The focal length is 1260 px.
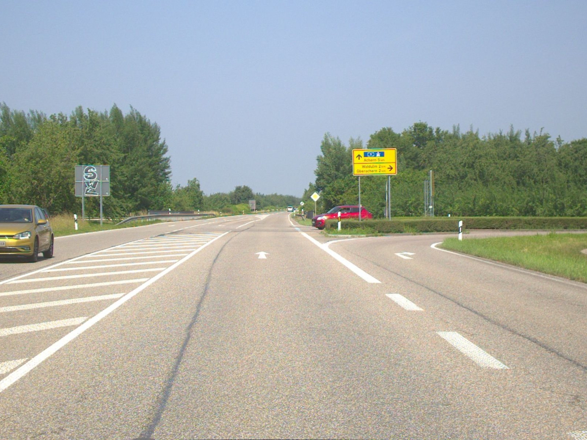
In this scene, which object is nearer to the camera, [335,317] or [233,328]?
[233,328]

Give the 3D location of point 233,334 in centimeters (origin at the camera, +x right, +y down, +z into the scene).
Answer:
(-68, 129, 1419)

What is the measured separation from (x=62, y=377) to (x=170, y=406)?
187cm

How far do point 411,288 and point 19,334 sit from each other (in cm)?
932

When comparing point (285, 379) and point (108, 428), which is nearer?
point (108, 428)

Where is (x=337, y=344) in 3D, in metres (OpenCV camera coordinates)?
(0.46, 1.30, 13.23)

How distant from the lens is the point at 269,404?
9318 mm

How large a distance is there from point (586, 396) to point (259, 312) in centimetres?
753

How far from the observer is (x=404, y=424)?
867 cm

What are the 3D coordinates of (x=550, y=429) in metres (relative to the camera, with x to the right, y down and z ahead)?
(1.72, 1.40, 8.47)

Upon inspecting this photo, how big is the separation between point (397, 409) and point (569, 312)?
346 inches

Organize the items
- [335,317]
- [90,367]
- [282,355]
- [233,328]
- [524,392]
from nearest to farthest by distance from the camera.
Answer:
[524,392] → [90,367] → [282,355] → [233,328] → [335,317]

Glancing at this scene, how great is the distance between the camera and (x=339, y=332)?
14.5 meters

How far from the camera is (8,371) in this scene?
11.0m

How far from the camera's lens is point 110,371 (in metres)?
11.1

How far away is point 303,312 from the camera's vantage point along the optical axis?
1695 cm

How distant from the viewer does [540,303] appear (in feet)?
62.1

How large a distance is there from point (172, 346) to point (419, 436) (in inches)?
201

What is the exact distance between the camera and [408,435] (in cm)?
819

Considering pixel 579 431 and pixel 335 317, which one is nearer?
pixel 579 431

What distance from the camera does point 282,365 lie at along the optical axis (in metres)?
11.6

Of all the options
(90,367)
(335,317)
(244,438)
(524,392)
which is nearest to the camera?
(244,438)

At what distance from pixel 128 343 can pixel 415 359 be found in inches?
124
